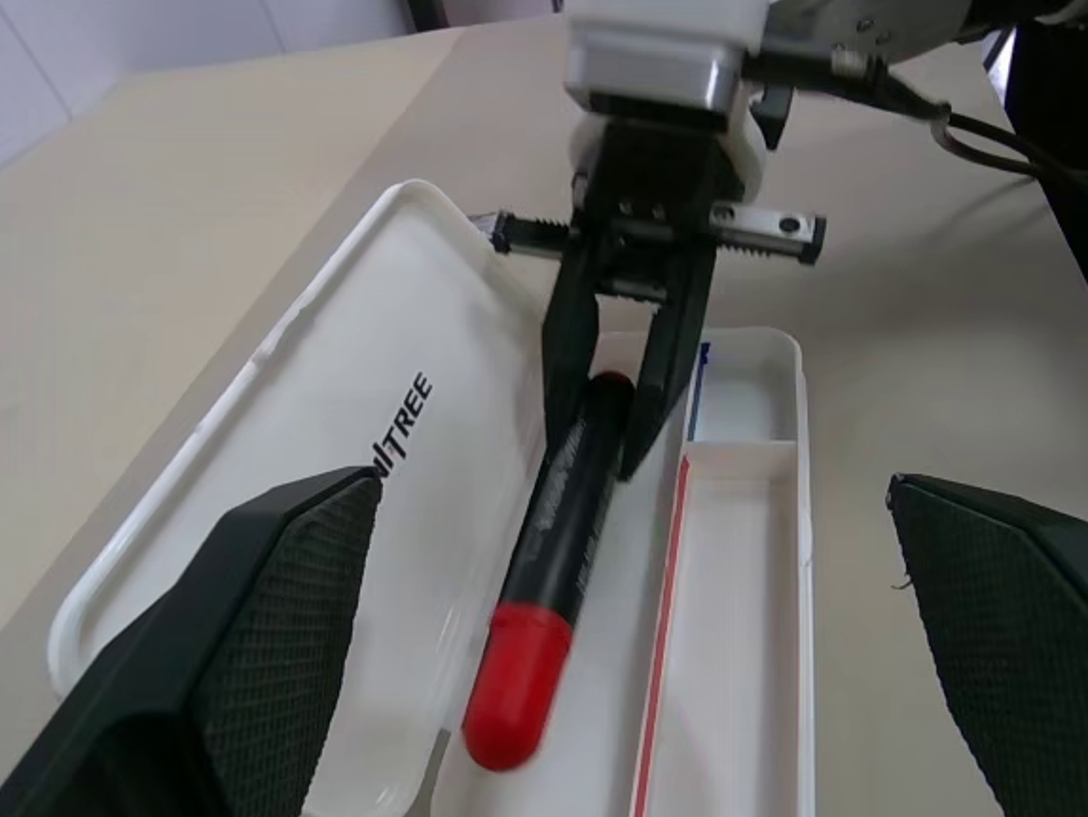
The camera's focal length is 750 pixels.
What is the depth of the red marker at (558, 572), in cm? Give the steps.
Physical span ≈ 1.9 cm
Opposite edges: (512, 560), (587, 581)
Span in the image = √((587 - 512)² + (581 - 560)²) = 78 px
Distance = focal length · physical span / span in the image = 750 · 1.9 / 78 = 18.3 cm
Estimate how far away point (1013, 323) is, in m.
0.29
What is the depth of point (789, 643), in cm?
20.1
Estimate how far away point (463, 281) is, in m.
0.27
